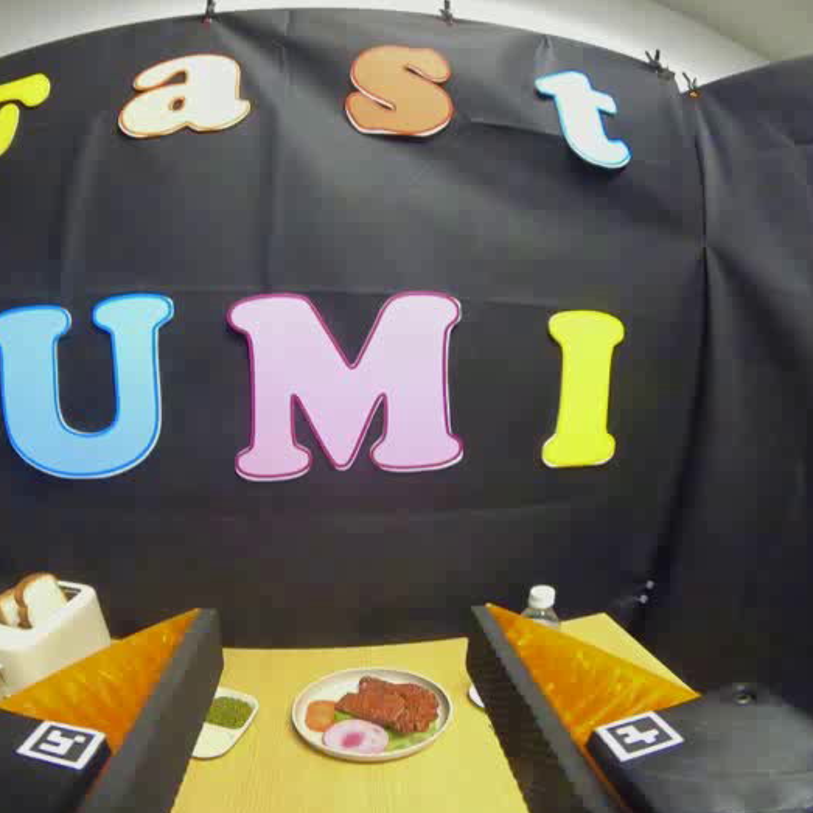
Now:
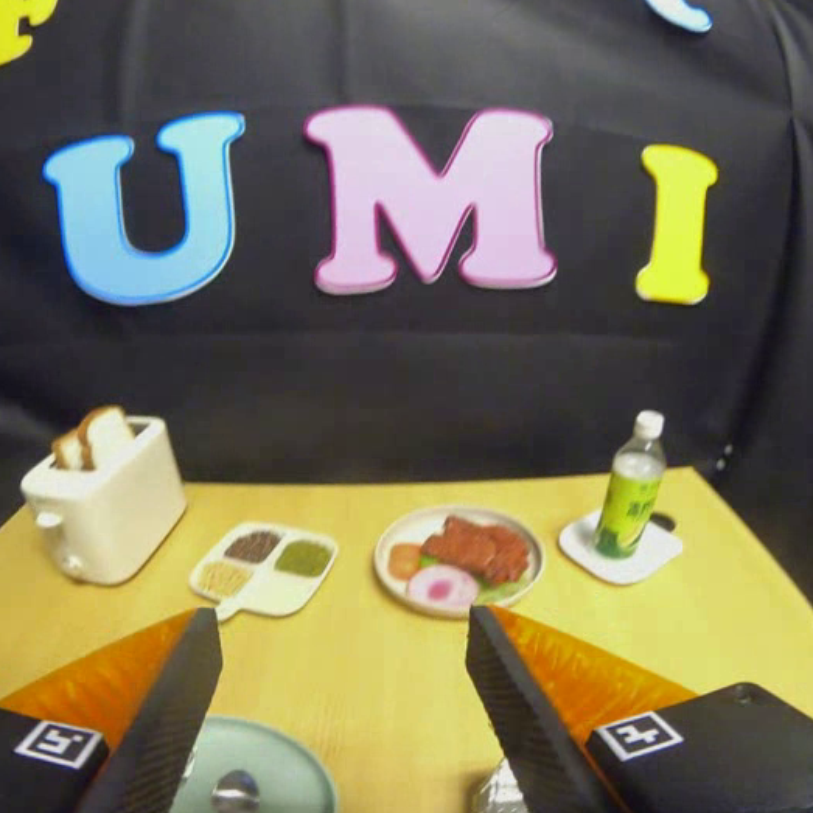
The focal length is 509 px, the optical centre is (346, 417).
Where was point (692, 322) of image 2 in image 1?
[600, 481]
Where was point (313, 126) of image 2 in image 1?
[236, 314]
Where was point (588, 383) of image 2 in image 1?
[496, 549]
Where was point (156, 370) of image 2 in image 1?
[87, 541]
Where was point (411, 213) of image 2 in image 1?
[324, 404]
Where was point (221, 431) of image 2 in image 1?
[148, 601]
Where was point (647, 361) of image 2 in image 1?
[555, 523]
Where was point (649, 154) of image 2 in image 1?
[555, 322]
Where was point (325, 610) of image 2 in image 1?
[247, 754]
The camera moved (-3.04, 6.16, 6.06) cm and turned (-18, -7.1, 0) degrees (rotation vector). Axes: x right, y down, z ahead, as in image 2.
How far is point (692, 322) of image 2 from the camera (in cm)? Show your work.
Same point in image 1: (600, 481)
Lens distortion: too large to triangulate
Depth ≈ 71.7 cm
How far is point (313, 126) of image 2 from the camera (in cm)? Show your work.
Same point in image 1: (236, 314)
Lens distortion: too large to triangulate
Depth ≈ 59.5 cm
